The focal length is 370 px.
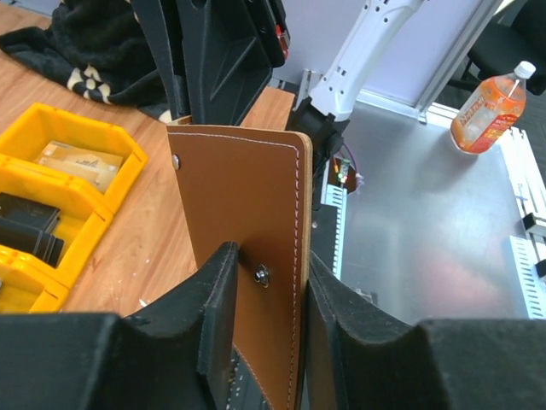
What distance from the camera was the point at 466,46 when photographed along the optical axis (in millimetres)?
759

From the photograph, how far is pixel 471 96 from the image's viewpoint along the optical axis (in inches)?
31.14

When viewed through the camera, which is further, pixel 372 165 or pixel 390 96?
pixel 390 96

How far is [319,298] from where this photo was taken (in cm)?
9.3

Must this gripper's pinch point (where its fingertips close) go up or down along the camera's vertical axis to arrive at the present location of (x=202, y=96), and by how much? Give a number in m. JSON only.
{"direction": "up", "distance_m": 0.072}

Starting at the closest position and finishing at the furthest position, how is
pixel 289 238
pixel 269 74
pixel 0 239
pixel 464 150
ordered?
pixel 289 238 → pixel 269 74 → pixel 0 239 → pixel 464 150

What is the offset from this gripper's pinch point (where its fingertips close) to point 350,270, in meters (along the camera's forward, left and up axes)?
(0.444, -0.125, -0.085)

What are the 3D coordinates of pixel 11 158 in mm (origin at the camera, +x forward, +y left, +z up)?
(493, 353, 63)

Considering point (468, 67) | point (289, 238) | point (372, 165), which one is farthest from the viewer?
point (468, 67)

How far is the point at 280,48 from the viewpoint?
0.214 m

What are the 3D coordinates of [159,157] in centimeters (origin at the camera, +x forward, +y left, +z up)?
(64.6, 20.0, 8.3)

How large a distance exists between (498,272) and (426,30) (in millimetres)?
503

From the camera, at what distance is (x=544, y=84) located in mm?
2052

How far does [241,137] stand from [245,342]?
0.093m

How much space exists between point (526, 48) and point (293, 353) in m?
2.697

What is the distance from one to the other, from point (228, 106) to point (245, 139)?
0.088 metres

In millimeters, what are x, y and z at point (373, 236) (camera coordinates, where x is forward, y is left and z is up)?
(644, -175, -55)

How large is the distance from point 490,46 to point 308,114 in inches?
80.67

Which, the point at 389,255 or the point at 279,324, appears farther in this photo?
the point at 389,255

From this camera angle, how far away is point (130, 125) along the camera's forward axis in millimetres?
674

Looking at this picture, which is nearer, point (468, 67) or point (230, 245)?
point (230, 245)

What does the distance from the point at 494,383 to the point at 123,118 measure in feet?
2.416

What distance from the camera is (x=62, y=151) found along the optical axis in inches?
23.17

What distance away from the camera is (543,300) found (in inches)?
25.24

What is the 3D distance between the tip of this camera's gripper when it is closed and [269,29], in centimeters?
13.0

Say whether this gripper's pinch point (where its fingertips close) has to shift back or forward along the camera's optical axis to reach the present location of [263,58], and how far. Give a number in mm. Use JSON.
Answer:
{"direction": "forward", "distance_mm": 66}

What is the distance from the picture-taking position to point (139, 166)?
588 mm
